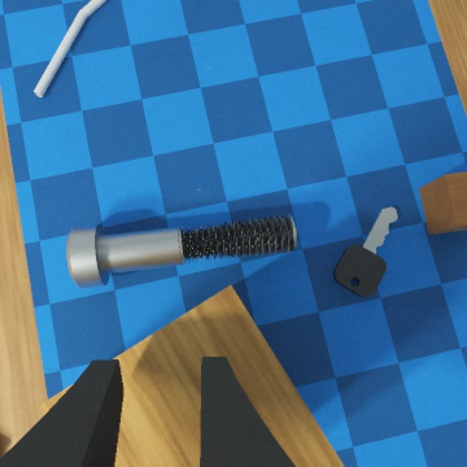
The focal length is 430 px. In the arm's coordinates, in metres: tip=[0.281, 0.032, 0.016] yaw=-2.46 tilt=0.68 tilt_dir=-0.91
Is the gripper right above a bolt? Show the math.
Bolt: at (171, 247)
Where the gripper would land, going straight down: (165, 367)
Offset right in the picture ≈ -0.001 m
Offset up in the picture ≈ 0.039 m
Picture right, in the arm's axes = (cos(yaw), sin(yaw)) = (cos(-2.46), sin(-2.46)) = (-0.777, -0.630)
Picture up, in the arm's axes = (-sin(yaw), cos(yaw)) = (0.630, -0.777)
Move = offset right × picture right + offset up × picture up = -0.001 × (-0.777, -0.630) + 0.039 × (0.630, -0.777) = (0.025, -0.030) m
New position = tip + move = (0.281, 0.032) + (0.025, -0.030) = (0.306, 0.002) m
Length of the move = √(0.025² + (-0.030)²) = 0.039 m
Lined up (within 0.02 m)? 0.039 ≥ 0.02, so no
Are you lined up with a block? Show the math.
Block: at (463, 201)
Where the gripper would land, going straight down: (165, 367)
Offset right in the picture ≈ 0.115 m
Offset up in the picture ≈ 0.055 m
Picture right, in the arm's axes = (cos(yaw), sin(yaw)) = (cos(-2.46), sin(-2.46)) = (-0.777, -0.630)
Picture up, in the arm's axes = (-sin(yaw), cos(yaw)) = (0.630, -0.777)
Move = offset right × picture right + offset up × picture up = 0.115 × (-0.777, -0.630) + 0.055 × (0.630, -0.777) = (-0.055, -0.115) m
New position = tip + move = (0.281, 0.032) + (-0.055, -0.115) = (0.226, -0.083) m
Length of the move = √((-0.055)² + (-0.115)²) = 0.127 m
Lined up (within 0.02 m)? 0.127 ≥ 0.02, so no
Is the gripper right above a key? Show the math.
Key: at (366, 258)
Where the gripper would land, going straight down: (165, 367)
Offset right in the picture ≈ 0.081 m
Offset up in the picture ≈ 0.035 m
Picture right, in the arm's axes = (cos(yaw), sin(yaw)) = (cos(-2.46), sin(-2.46)) = (-0.777, -0.630)
Picture up, in the arm's axes = (-sin(yaw), cos(yaw)) = (0.630, -0.777)
Move = offset right × picture right + offset up × picture up = 0.081 × (-0.777, -0.630) + 0.035 × (0.630, -0.777) = (-0.041, -0.078) m
New position = tip + move = (0.281, 0.032) + (-0.041, -0.078) = (0.240, -0.046) m
Length of the move = √((-0.041)² + (-0.078)²) = 0.088 m
Lined up (within 0.02 m)? 0.088 ≥ 0.02, so no
